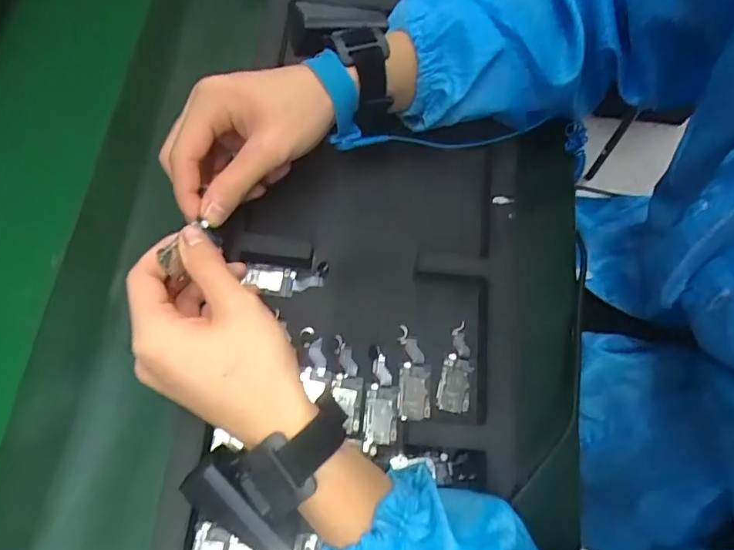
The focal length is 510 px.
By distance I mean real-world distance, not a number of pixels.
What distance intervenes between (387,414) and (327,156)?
189 millimetres

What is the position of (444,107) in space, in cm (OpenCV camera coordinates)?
(5.5, -12.0, 36.6)

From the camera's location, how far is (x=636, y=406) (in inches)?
17.97

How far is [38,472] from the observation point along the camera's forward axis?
0.332 meters

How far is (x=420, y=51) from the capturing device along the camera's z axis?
0.343 meters

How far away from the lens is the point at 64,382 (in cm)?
33.9

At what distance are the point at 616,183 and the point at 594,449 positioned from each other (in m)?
0.980

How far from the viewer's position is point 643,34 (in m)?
0.334

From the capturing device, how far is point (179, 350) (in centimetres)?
25.9

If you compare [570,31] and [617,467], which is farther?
[617,467]

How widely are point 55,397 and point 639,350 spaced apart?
18.17 inches

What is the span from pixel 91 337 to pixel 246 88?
0.683 feet

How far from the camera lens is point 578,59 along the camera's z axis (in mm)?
361

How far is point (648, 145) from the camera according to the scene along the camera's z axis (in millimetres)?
1204

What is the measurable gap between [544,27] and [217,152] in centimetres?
25.3

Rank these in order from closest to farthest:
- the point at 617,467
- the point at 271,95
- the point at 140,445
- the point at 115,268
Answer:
1. the point at 271,95
2. the point at 140,445
3. the point at 115,268
4. the point at 617,467

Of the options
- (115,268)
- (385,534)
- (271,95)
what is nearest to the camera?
(385,534)

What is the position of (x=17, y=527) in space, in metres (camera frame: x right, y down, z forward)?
(-0.227, 0.164, 0.326)

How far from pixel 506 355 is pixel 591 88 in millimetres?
214

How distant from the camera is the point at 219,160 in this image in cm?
35.0

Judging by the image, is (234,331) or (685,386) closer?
(234,331)

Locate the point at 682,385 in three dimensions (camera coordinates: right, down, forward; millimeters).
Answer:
(263, 92, 437)

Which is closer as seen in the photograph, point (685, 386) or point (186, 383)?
point (186, 383)
